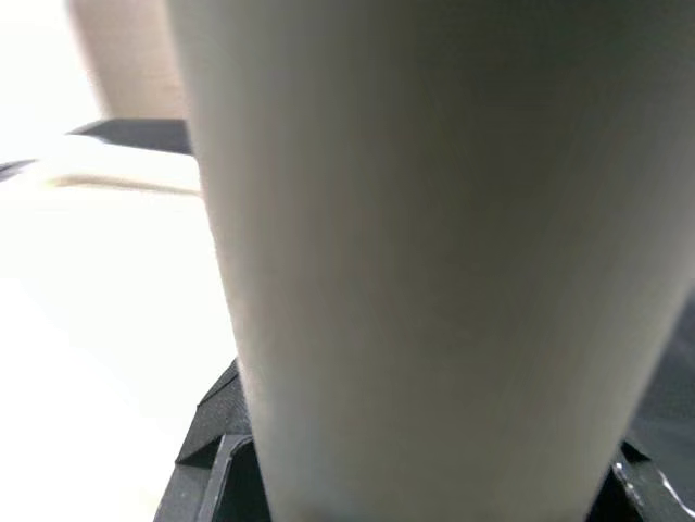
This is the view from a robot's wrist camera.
The leg at pixel <434, 250> has a depth from the camera of 1.6 in.
Of the point at <649, 108> and the point at <668, 494>, the one nearer the lens is the point at <649, 108>.
In camera coordinates, the point at <299, 35> has a depth of 1.4 in.
The picture puts the point at <245, 119> at a depth of 1.5 in.
distance from the leg at pixel <434, 250> to the point at <668, 494> is roughly 2.1 in
Relative to the camera, the point at <593, 293> sits at a depth of 1.7 in.
The point at <374, 322> sits 1.8 in from the camera.
